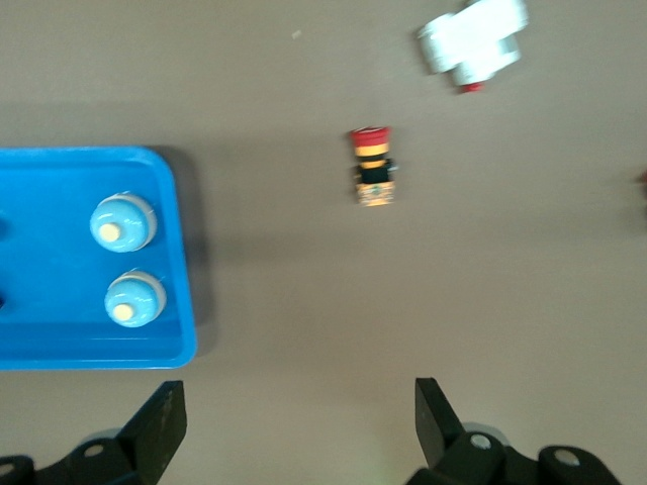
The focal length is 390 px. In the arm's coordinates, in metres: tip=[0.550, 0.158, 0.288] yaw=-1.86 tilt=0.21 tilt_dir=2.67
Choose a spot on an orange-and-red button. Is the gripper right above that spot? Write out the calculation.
Orange-and-red button: pixel (373, 167)
Going straight down, the gripper lands at: (322, 214)
Offset right in the picture ≈ 0.053 m
Offset up in the picture ≈ 0.056 m
Picture right, in the arm's axes = (cos(yaw), sin(yaw)) = (cos(-1.86), sin(-1.86)) = (-0.285, -0.958)
Picture up, in the arm's axes = (-sin(yaw), cos(yaw)) = (0.958, -0.285)
Move = offset right × picture right + offset up × picture up = 0.053 × (-0.285, -0.958) + 0.056 × (0.958, -0.285) = (0.039, -0.067) m
Target = tip + move = (0.550, 0.158) + (0.039, -0.067) = (0.589, 0.091) m
Distance to move = √(0.039² + (-0.067)²) = 0.078 m
Lined up (within 0.02 m)? 0.078 ≥ 0.02, so no
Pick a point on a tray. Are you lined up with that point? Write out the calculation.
Tray: pixel (90, 354)
Going straight down, the gripper lands at: (322, 214)
Offset right in the picture ≈ -0.288 m
Offset up in the picture ≈ -0.169 m
Picture right, in the arm's axes = (cos(yaw), sin(yaw)) = (cos(-1.86), sin(-1.86)) = (-0.285, -0.958)
Picture up, in the arm's axes = (-sin(yaw), cos(yaw)) = (0.958, -0.285)
Move = offset right × picture right + offset up × picture up = -0.288 × (-0.285, -0.958) + (-0.169) × (0.958, -0.285) = (-0.080, 0.324) m
Target = tip + move = (0.550, 0.158) + (-0.080, 0.324) = (0.470, 0.482) m
Distance to move = √((-0.080)² + 0.324²) = 0.334 m
Lined up (within 0.02 m)? 0.334 ≥ 0.02, so no
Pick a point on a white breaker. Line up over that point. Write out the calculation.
White breaker: pixel (473, 41)
Going straight down, the gripper lands at: (322, 214)
Offset right in the picture ≈ 0.140 m
Offset up in the picture ≈ 0.168 m
Picture right, in the arm's axes = (cos(yaw), sin(yaw)) = (cos(-1.86), sin(-1.86)) = (-0.285, -0.958)
Picture up, in the arm's axes = (-sin(yaw), cos(yaw)) = (0.958, -0.285)
Move = offset right × picture right + offset up × picture up = 0.140 × (-0.285, -0.958) + 0.168 × (0.958, -0.285) = (0.121, -0.182) m
Target = tip + move = (0.550, 0.158) + (0.121, -0.182) = (0.671, -0.024) m
Distance to move = √(0.121² + (-0.182)²) = 0.219 m
Lined up to begin with (within 0.02 m)? 0.219 ≥ 0.02, so no
